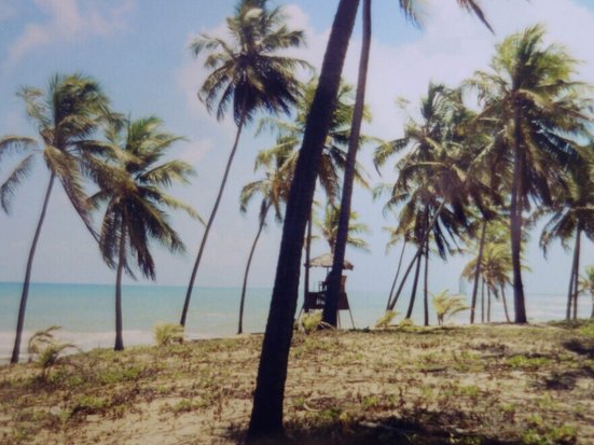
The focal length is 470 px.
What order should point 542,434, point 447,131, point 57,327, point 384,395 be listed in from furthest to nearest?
point 447,131 > point 57,327 > point 384,395 > point 542,434

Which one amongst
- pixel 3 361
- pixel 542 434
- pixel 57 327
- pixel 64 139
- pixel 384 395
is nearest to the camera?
pixel 542 434

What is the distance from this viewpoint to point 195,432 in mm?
5756

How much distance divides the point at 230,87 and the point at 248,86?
0.89 m

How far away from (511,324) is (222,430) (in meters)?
15.9

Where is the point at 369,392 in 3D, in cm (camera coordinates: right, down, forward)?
(109, 259, 720)

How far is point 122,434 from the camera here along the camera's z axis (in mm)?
5942

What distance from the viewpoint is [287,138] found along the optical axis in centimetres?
2397

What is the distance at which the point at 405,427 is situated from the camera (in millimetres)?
5352

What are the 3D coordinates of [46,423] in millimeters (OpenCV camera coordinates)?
(-3683, 2963, 6658)

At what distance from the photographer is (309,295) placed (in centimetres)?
2302

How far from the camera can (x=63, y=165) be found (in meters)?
13.9

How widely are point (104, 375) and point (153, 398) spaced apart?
9.79 ft

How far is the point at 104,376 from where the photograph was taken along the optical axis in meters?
9.87

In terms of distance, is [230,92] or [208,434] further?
[230,92]

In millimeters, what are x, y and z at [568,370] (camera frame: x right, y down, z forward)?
(4819, 2632, 8637)

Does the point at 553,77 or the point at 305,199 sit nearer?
the point at 305,199

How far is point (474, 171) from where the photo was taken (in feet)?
79.0

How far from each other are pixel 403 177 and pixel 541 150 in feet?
22.9

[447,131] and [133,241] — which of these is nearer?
[133,241]

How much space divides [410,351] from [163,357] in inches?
254

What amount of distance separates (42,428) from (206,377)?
3254 mm

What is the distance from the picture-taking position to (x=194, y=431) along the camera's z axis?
229 inches
